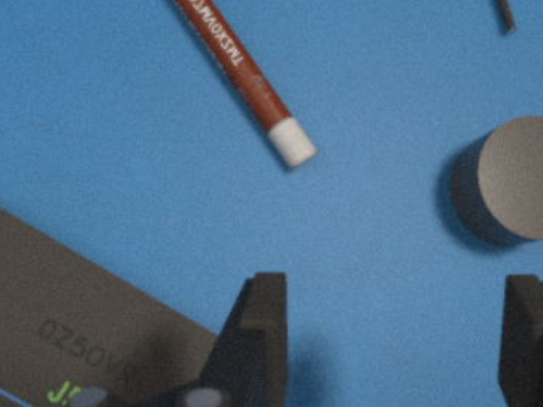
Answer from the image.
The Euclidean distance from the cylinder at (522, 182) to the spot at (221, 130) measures 97 mm.
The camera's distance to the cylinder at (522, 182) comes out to 215 mm.
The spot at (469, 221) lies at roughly 230 mm from the camera.
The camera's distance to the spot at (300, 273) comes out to 227 mm.
